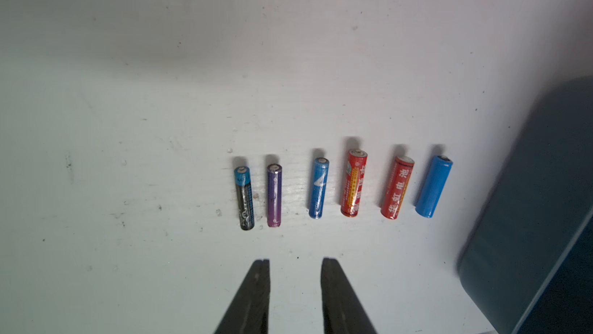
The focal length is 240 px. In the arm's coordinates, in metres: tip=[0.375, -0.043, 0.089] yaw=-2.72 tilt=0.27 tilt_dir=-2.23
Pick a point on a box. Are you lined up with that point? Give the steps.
Box: pixel (570, 208)
Going straight down, the gripper lands at: (272, 177)
Gap right in the picture ~ 0.206 m
Gap up in the picture ~ -0.027 m
Picture right, in the arm's axes = (cos(yaw), sin(yaw)) = (cos(-2.72), sin(-2.72)) = (-0.912, -0.409)
Picture up, in the arm's axes = (-sin(yaw), cos(yaw)) = (0.409, -0.912)
Move = gap right * picture right + gap up * picture up = 0.206 * (-0.912, -0.409) + (-0.027) * (0.409, -0.912) = (-0.199, -0.060) m
New position = tip + move = (0.375, -0.043) + (-0.199, -0.060) = (0.176, -0.103) m
Distance to move = sqrt((-0.199)**2 + (-0.060)**2) = 0.208 m
Lined up (within 0.02 m)? 0.208 >= 0.02, so no
